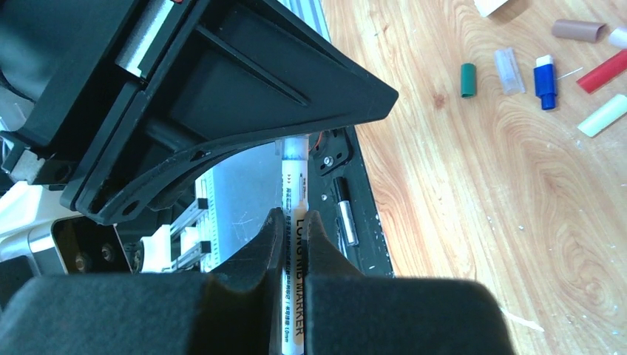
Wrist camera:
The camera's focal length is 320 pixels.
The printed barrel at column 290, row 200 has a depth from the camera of 14 centimetres.
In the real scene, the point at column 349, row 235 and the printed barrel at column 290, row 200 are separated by 27 centimetres, point to point.
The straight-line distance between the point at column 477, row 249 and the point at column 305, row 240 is 24 centimetres.
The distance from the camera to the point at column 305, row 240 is 11 centimetres.
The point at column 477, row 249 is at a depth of 28 centimetres.
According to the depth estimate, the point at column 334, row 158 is 43 centimetres from the camera.
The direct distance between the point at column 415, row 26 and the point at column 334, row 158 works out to 19 centimetres.
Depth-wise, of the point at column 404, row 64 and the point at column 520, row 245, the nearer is the point at column 520, row 245.
